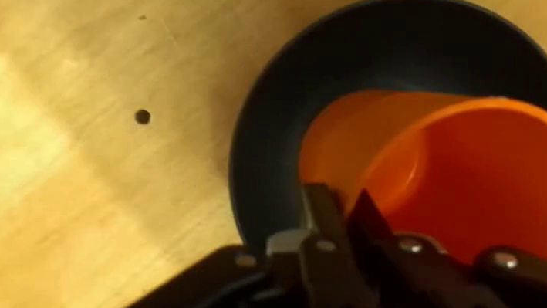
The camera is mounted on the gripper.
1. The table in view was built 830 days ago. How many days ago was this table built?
The table was built 830 days ago.
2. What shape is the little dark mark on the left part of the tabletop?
The little dark mark is round.
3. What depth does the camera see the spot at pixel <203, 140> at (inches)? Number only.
13.7
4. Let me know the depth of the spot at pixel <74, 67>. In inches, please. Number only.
13.3
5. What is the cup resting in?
The cup is resting in a black bowl.
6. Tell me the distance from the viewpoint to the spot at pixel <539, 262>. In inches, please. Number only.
4.9
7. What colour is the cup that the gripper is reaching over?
The cup is orange.
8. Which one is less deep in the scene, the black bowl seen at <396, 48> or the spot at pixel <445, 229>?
spot at pixel <445, 229>
